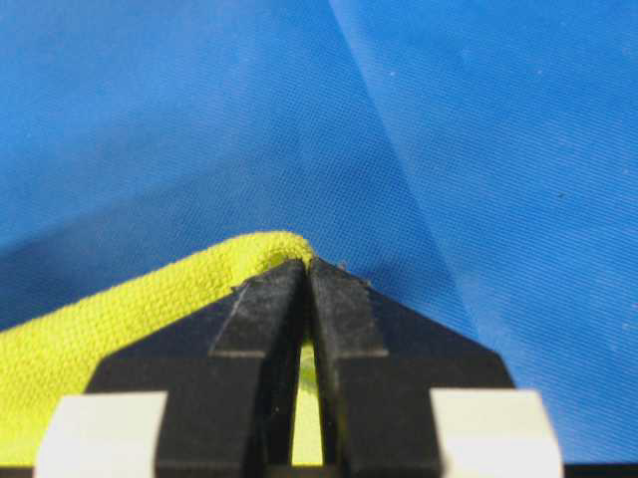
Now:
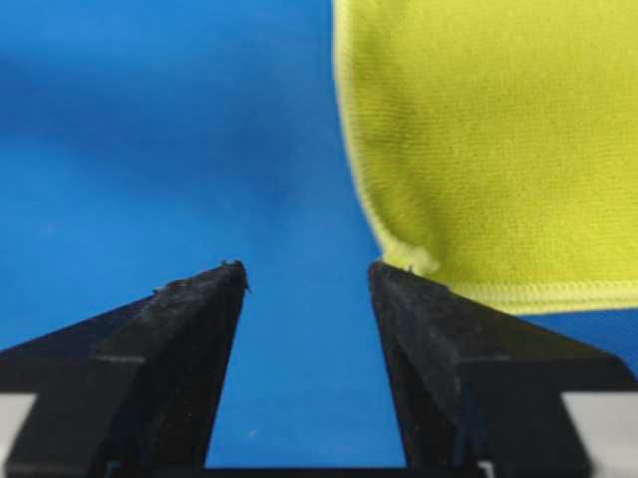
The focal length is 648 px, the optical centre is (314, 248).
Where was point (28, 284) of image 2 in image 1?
out of view
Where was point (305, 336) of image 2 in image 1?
out of view
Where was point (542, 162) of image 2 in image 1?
out of view
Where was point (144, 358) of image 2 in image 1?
on the gripper
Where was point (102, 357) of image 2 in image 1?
on the gripper
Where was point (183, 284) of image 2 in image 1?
on the gripper
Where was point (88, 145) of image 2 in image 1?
out of view
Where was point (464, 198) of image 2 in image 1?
out of view
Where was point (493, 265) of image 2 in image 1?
out of view
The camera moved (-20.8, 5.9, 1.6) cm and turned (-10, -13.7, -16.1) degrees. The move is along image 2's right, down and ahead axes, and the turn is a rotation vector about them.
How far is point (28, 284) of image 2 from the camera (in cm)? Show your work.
In image 1: out of view, so can't triangulate
Estimated depth ≈ 26.8 cm
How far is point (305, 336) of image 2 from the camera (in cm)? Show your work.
In image 1: out of view, so can't triangulate
Estimated depth ≈ 25.0 cm
